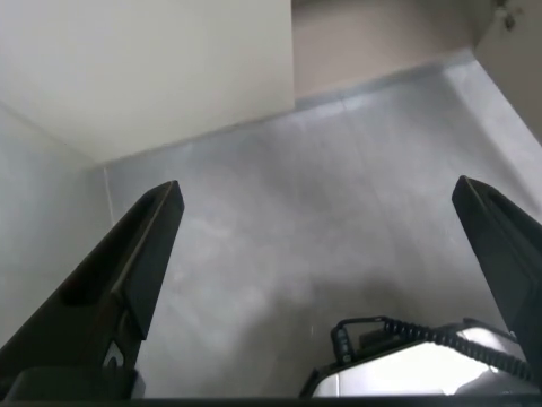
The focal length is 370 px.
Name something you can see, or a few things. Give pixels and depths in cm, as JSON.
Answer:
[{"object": "grey floor", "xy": [326, 249], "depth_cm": 74.1}]

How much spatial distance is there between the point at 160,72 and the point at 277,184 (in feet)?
1.096

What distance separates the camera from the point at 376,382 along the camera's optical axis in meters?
0.466

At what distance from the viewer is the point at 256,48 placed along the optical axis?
540 millimetres

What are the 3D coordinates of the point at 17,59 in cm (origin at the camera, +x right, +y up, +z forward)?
(-28.8, 16.4, 43.6)

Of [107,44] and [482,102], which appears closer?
[107,44]

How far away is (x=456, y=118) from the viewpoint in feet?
2.619

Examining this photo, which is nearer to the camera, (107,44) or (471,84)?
(107,44)

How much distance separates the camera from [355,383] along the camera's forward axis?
0.464m

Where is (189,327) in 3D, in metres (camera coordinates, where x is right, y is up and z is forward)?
(-0.158, -0.241, 0.724)

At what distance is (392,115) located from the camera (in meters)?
0.812

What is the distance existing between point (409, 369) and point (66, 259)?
1.804ft

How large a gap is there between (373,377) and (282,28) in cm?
48.4

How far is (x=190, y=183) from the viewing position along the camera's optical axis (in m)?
0.789

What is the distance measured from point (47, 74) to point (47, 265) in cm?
27.9

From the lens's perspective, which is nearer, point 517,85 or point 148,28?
point 148,28

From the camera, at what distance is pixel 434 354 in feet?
1.498

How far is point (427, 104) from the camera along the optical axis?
81.3 centimetres
